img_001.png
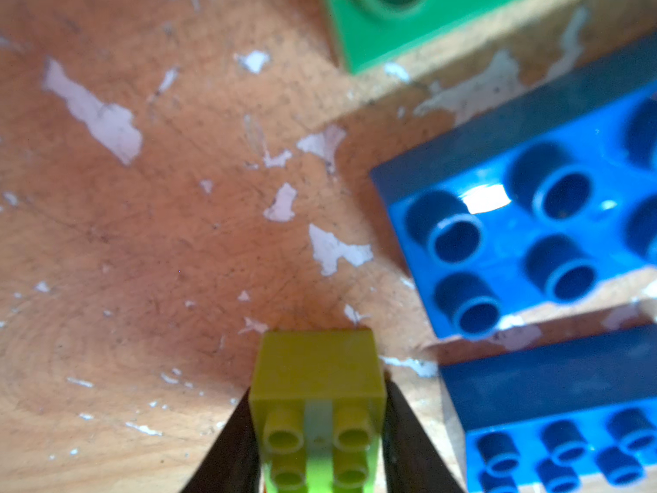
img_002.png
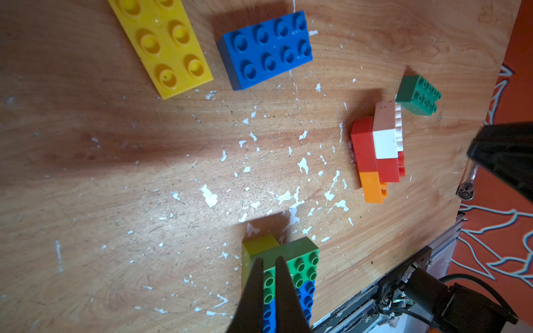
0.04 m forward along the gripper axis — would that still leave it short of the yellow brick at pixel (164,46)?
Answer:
yes
